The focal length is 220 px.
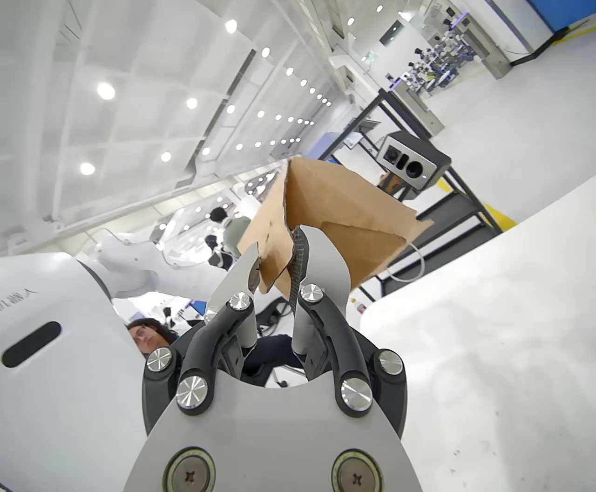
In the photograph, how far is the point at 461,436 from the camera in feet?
0.830

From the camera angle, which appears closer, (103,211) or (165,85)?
(165,85)

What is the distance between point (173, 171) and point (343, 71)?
4621mm

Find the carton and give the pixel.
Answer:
(334, 206)

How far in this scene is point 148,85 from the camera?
9.961ft

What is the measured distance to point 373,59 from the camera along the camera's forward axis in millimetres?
4630

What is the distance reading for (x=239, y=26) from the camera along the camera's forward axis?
10.720 ft

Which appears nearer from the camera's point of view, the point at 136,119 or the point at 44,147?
the point at 44,147

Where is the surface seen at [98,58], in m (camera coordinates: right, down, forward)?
(-2.121, -2.119, 2.385)

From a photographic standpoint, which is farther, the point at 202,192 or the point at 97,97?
the point at 202,192

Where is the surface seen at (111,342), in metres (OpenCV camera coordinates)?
(-0.255, 0.145, 0.328)

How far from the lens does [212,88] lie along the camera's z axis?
12.479 ft

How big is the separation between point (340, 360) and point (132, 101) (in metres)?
4.196

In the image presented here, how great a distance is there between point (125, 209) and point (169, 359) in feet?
17.435

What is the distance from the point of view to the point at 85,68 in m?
2.373

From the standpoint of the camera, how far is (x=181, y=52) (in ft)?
9.797

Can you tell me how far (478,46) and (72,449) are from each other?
514.7 centimetres

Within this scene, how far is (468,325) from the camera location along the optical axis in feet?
1.148
